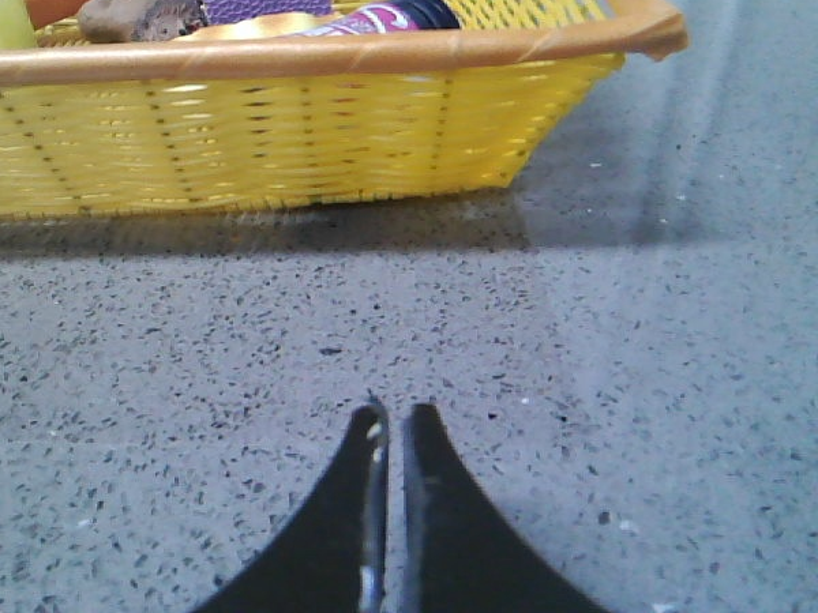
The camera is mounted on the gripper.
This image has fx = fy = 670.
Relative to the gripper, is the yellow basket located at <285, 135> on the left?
Yes.

